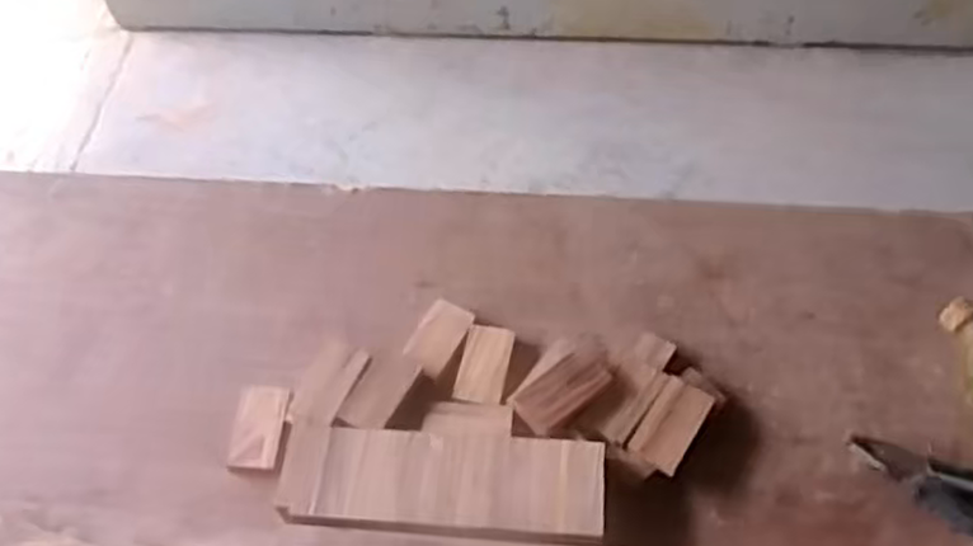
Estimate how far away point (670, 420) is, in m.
0.80
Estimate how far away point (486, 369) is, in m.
0.86
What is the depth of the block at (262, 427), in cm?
84.3
